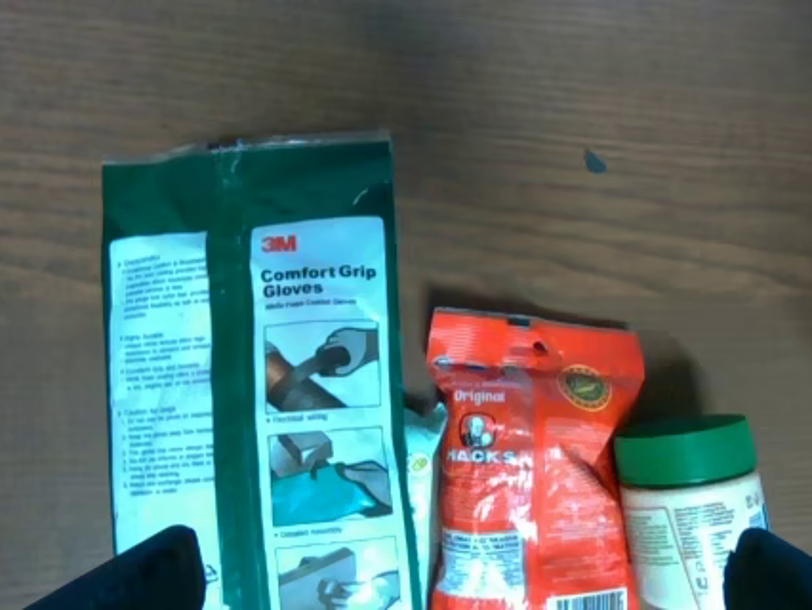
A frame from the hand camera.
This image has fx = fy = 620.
(1) In the approach direction, what's the distance between the fingertips and the green-lidded jar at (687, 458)? Round it.
Solution: 16 cm or so.
(2) Where's the green-lidded jar relative to the claw, left or right?
Solution: From what I can see, right.
(3) What is the Euclidean distance from the gripper fingertips to the red snack bag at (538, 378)? Round it.
Solution: I estimate 21 cm.
(4) Does the ray from the fingers go within 5 cm of the green glove pack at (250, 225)?
Solution: no
